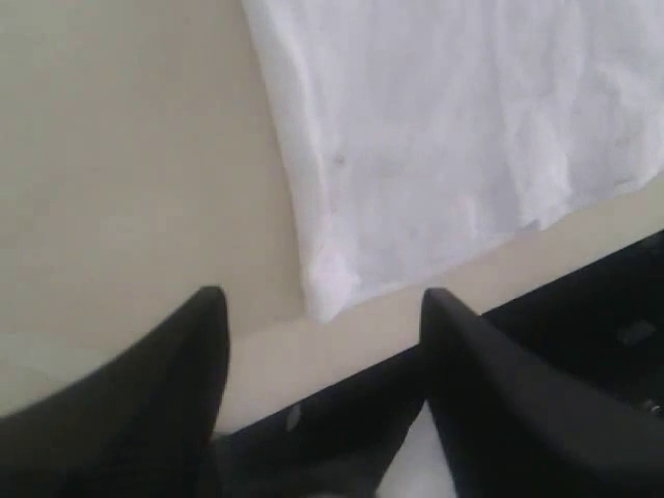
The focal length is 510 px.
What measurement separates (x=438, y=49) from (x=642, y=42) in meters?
0.105

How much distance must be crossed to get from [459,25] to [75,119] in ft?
0.433

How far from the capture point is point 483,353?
0.085 metres

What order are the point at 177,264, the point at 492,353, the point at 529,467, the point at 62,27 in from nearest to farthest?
the point at 529,467
the point at 492,353
the point at 62,27
the point at 177,264

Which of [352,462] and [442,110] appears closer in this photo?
[442,110]

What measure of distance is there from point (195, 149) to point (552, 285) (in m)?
0.198

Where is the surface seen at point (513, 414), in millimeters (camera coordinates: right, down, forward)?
(24, 25, 68)

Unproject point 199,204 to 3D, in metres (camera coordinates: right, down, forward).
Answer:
(-0.044, -0.007, 0.173)

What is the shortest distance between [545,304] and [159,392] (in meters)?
0.244

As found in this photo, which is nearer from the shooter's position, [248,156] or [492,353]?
[492,353]

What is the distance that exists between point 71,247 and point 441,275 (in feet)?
0.491

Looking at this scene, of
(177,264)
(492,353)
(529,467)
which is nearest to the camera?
(529,467)

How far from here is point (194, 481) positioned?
0.319 feet

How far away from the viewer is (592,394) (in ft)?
0.238

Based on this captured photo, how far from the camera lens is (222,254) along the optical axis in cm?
18.3

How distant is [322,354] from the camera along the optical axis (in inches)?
8.68

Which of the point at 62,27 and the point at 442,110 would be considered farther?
the point at 442,110

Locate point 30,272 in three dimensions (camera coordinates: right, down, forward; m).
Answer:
(-0.093, 0.014, 0.160)

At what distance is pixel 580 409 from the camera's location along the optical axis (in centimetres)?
6.8

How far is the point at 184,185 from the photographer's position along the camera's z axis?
0.168m

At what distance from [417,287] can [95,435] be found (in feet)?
0.593

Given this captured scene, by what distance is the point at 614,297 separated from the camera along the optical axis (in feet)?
0.958

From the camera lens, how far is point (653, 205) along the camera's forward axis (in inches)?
10.56
